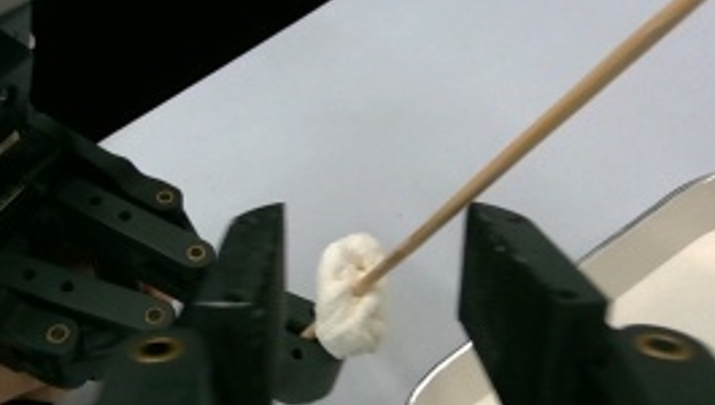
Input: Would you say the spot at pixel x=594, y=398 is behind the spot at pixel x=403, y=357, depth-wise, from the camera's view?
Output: no
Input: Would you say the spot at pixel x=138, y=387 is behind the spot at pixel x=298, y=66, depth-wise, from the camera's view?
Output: no
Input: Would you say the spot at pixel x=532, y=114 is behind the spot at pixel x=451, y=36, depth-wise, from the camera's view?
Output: no
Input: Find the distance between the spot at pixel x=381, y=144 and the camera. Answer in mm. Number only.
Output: 310
